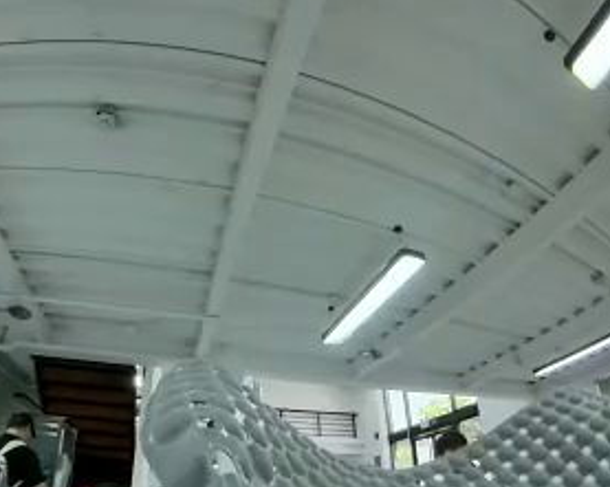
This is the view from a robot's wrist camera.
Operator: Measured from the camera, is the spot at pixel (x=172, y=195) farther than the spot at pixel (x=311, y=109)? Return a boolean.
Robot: true
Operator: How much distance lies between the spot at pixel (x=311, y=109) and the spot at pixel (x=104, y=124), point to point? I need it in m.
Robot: 1.01
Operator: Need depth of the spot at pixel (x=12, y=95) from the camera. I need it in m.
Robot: 1.30
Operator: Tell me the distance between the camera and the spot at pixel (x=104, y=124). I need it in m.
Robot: 1.55
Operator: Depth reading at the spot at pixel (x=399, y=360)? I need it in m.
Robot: 4.04
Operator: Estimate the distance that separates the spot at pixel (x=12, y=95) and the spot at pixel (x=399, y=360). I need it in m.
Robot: 4.39
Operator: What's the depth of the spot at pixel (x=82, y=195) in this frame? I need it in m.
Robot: 1.81
